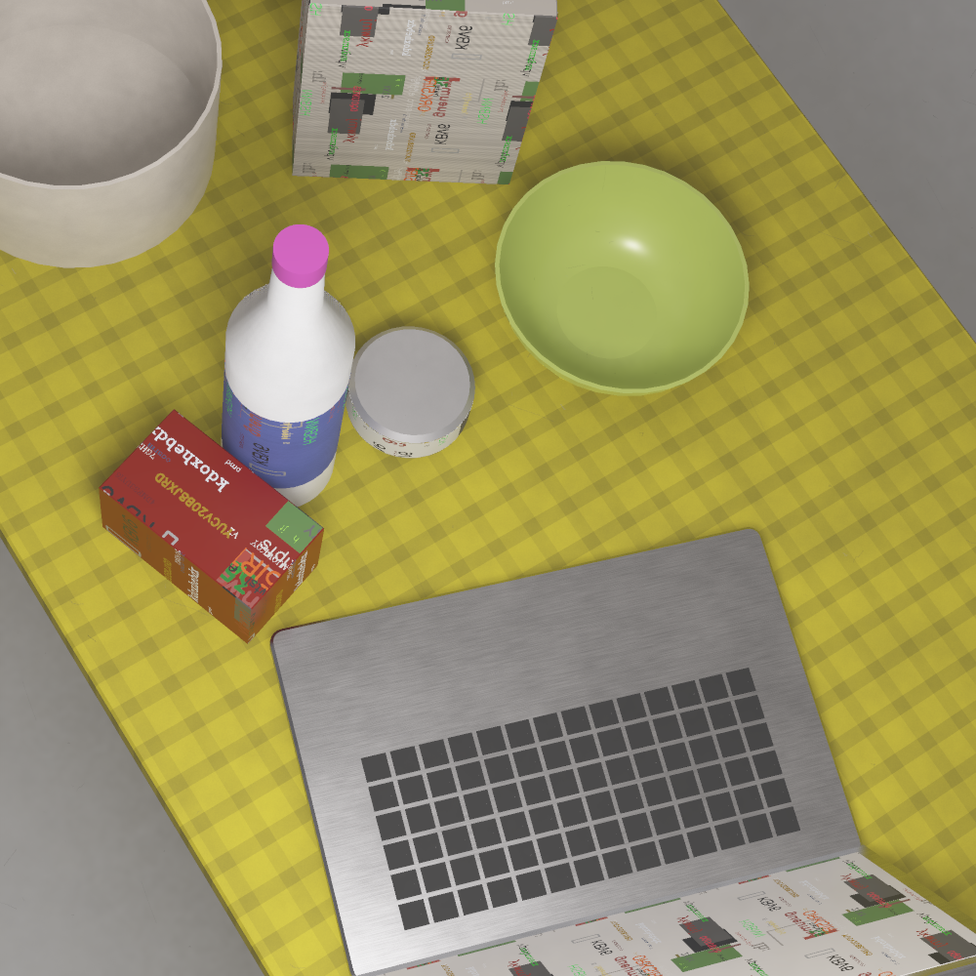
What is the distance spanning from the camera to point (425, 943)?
1310 millimetres

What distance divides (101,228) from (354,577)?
28.4 cm

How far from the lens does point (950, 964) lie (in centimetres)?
116.8

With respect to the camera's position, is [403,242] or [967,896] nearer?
[967,896]

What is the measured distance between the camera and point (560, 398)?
1.467m

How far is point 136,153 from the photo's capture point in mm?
1487

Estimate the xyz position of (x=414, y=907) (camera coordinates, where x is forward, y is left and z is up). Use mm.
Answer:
(1316, 45, -259)

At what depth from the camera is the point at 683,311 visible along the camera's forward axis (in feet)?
4.893

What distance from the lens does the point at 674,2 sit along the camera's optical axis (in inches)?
62.87

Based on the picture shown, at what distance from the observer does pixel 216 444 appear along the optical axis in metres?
1.343

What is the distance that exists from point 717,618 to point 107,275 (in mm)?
474

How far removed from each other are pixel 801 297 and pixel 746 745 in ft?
1.107

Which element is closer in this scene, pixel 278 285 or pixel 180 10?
pixel 278 285

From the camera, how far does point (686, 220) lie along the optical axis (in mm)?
1485

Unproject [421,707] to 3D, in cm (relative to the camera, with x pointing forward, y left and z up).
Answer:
(136.3, 4.3, -14.0)

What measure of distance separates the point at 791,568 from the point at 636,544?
107 mm

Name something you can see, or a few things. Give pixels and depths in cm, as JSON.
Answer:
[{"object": "laptop", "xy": [594, 783], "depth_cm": 136.0}, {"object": "bottle", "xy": [288, 371], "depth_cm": 122.3}]

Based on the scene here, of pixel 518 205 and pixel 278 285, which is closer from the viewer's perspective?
pixel 278 285
